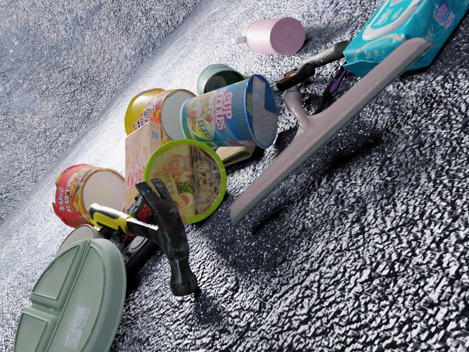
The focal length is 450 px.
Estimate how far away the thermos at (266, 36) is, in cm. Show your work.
Edges: (235, 39), (305, 39)
Actual size across the view ≈ 13.5 cm
Apparent size = 305 − 235 = 70 px
Distance = focal length × actual size / apparent size = 450 × 13.5 / 70 = 86.8 cm
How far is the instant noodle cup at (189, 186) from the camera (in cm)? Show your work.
Edges: (160, 146), (218, 206)
Actual size across the view ≈ 12.0 cm
Apparent size = √((218 − 160)² + (206 − 146)²) = 83 px
Distance = focal length × actual size / apparent size = 450 × 12.0 / 83 = 65.1 cm
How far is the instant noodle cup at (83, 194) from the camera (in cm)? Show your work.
Edges: (52, 203), (124, 203)
Actual size across the view ≈ 14.5 cm
Apparent size = 124 − 52 = 72 px
Distance = focal length × actual size / apparent size = 450 × 14.5 / 72 = 90.6 cm
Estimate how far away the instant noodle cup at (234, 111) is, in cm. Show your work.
Edges: (180, 112), (277, 112)
Actual size across the view ≈ 13.3 cm
Apparent size = 277 − 180 = 97 px
Distance = focal length × actual size / apparent size = 450 × 13.3 / 97 = 61.7 cm
